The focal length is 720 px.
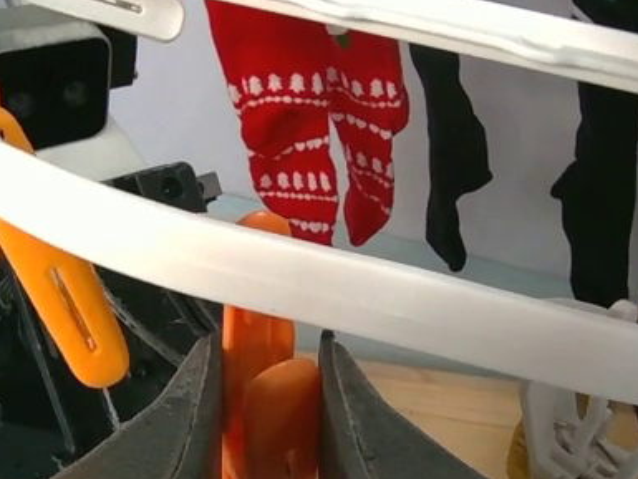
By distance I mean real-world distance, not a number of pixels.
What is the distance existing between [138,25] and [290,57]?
0.275m

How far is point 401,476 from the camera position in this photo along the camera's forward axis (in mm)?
79

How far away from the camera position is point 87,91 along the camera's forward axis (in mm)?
233

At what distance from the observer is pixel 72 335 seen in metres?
0.182

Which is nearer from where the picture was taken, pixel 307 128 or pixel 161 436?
pixel 161 436

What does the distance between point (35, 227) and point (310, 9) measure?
0.119 m

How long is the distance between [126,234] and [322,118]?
38.9 centimetres

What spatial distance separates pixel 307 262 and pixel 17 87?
0.137 meters

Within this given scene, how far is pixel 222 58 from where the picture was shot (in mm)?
491

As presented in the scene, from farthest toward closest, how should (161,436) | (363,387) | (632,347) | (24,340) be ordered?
(24,340), (632,347), (363,387), (161,436)

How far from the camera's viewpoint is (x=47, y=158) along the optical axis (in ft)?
0.770

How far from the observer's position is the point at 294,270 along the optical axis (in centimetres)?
12.8

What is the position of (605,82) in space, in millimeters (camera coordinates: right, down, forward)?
(82, -45, 211)

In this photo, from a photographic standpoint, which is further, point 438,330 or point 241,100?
point 241,100

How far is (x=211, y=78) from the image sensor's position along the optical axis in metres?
0.845

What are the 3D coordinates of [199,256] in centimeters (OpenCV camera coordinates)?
(-2.1, 0.3, 12.7)

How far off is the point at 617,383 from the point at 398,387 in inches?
20.17

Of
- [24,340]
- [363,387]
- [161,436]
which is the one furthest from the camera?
[24,340]

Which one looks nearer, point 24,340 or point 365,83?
point 24,340

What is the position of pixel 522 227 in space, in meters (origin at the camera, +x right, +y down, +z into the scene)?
(0.206, -0.011, 0.740)

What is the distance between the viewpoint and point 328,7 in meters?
0.214

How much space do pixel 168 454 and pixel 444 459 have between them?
1.32 inches

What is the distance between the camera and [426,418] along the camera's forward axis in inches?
25.37
